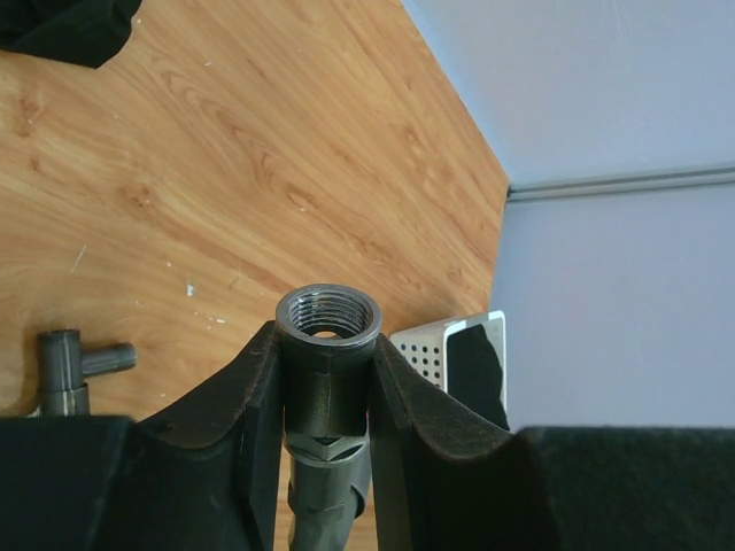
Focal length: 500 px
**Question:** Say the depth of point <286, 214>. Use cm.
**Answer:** The camera is 49.0 cm from point <286, 214>.

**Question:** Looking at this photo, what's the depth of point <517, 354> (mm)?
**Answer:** Maybe 951 mm.

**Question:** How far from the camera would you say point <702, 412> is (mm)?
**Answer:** That's 775 mm.

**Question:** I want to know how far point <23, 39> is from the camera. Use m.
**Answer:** The camera is 0.277 m from point <23, 39>.

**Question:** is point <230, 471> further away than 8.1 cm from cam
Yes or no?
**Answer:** No

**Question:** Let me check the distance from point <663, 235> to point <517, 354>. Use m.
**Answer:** I get 0.325 m.

